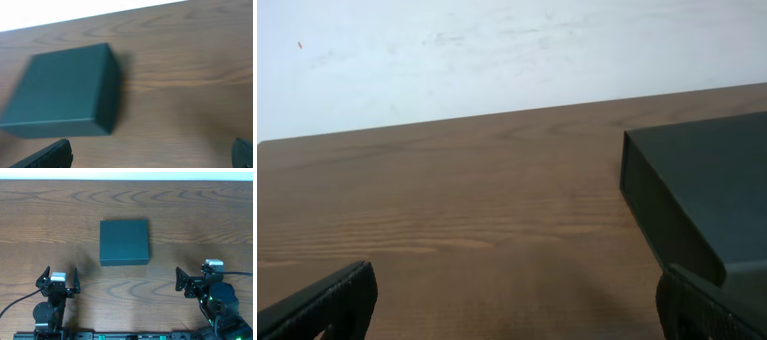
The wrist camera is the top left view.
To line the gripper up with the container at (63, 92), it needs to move 16.1cm left.
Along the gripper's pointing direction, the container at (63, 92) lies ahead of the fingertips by 20.7cm.
